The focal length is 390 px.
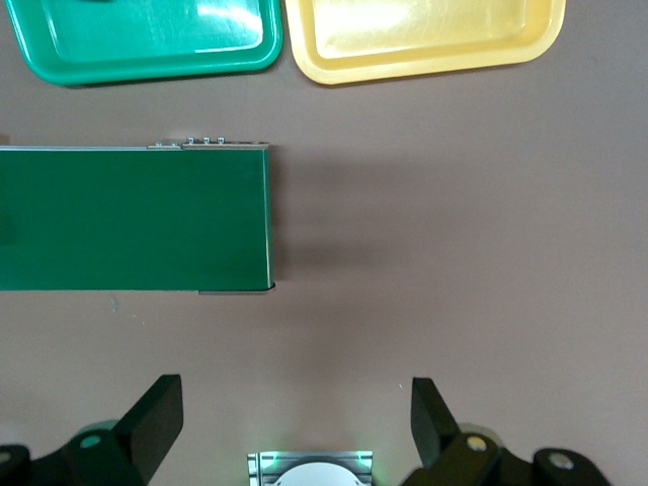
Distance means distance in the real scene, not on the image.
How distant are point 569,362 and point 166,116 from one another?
623mm

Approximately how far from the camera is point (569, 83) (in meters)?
0.421

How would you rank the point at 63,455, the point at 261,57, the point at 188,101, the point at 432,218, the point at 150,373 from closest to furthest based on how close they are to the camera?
1. the point at 63,455
2. the point at 261,57
3. the point at 188,101
4. the point at 432,218
5. the point at 150,373

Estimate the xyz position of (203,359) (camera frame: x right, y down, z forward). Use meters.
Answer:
(-0.171, 0.159, 0.540)

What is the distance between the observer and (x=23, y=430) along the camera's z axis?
22.72 inches

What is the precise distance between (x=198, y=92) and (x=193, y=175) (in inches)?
4.03

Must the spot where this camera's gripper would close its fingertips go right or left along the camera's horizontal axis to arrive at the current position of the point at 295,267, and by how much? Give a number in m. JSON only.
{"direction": "left", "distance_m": 0.028}

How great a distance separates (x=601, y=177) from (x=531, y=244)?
110 millimetres

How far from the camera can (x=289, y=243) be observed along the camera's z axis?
0.480 metres

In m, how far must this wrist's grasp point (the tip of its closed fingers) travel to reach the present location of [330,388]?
0.427

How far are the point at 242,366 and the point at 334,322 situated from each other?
14.5cm

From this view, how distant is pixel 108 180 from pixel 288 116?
7.56 inches

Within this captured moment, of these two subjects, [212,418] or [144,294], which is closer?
[144,294]

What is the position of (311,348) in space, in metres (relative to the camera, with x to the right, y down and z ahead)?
(-0.021, 0.143, 0.537)

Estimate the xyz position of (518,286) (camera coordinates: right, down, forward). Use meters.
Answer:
(0.252, 0.054, 0.510)

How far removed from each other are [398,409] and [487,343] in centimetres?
16.4

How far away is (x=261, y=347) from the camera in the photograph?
21.04 inches

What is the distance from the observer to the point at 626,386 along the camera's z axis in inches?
22.77

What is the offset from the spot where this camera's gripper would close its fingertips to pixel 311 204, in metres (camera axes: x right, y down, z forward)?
(-0.007, -0.108, 0.298)

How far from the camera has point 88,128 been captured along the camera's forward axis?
42.5 cm

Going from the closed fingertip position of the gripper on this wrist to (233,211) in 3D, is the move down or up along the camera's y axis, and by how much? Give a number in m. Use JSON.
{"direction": "up", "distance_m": 0.093}

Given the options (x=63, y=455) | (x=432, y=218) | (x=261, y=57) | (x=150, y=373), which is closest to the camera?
(x=63, y=455)

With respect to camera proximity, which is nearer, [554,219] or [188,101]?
[188,101]

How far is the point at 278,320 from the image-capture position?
1.704 feet

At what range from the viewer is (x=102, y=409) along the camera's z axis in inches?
22.33

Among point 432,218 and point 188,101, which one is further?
point 432,218

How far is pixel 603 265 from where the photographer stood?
1.651 feet
